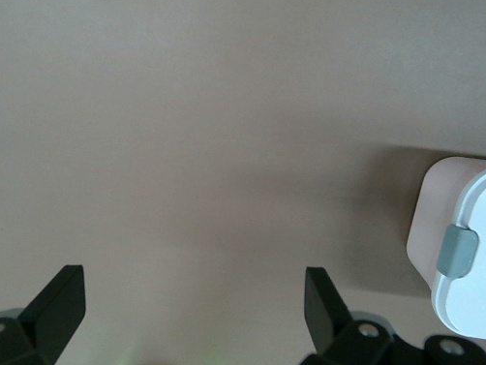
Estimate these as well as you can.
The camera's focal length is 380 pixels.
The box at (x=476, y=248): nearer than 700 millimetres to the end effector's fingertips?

yes

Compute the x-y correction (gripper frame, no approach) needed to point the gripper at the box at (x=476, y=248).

325 millimetres right, 88 millimetres down

